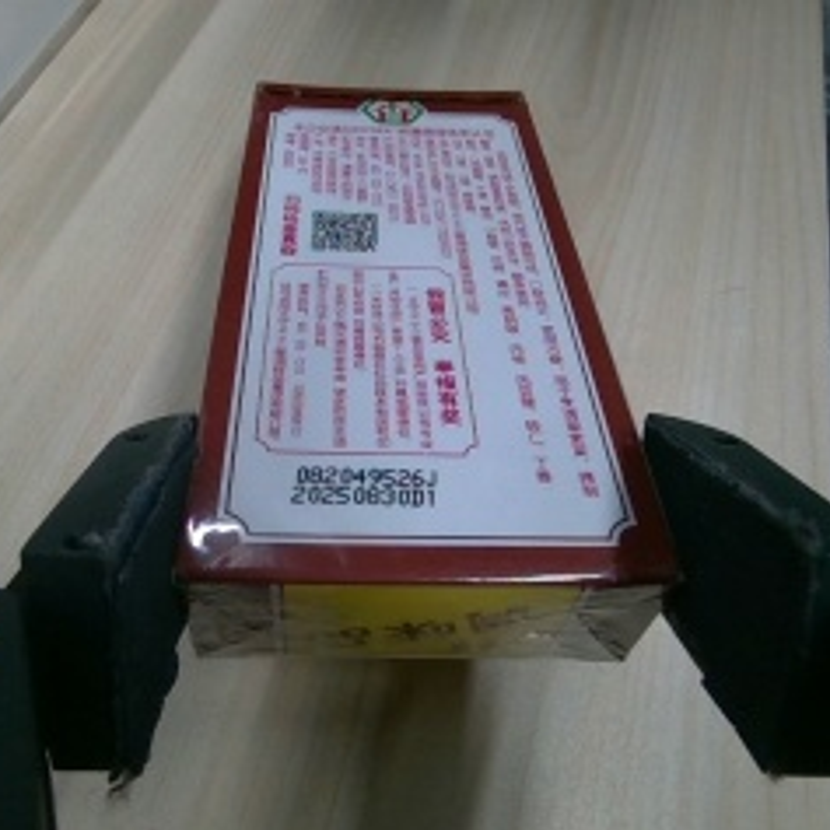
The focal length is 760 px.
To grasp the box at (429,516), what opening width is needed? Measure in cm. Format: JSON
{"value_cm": 5.0}

